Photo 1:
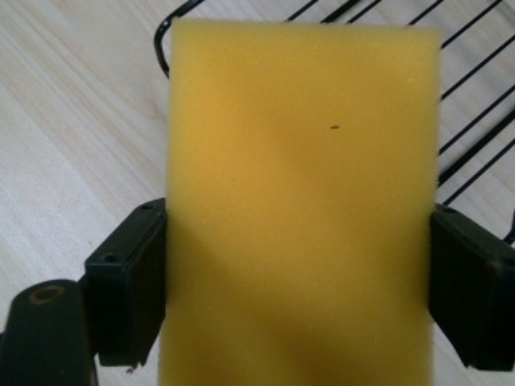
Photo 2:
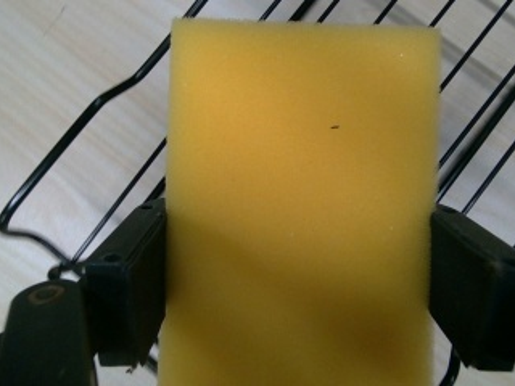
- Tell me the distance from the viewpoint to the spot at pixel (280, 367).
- about 7.7 cm
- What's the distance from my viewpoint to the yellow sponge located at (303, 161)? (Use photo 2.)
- about 7.5 cm
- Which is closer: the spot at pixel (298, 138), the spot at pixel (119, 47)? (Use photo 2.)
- the spot at pixel (298, 138)
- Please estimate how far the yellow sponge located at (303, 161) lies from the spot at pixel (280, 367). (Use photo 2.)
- about 4.6 cm
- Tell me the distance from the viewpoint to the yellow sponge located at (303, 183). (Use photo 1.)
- about 7.4 cm
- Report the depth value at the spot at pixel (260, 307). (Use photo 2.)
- about 7.7 cm
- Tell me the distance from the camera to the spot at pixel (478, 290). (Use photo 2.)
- about 6.2 cm
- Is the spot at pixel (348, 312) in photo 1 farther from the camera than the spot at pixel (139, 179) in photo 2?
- no
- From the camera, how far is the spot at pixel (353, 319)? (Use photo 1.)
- about 7.4 cm
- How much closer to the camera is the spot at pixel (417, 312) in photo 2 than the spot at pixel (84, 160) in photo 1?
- 10.1 cm
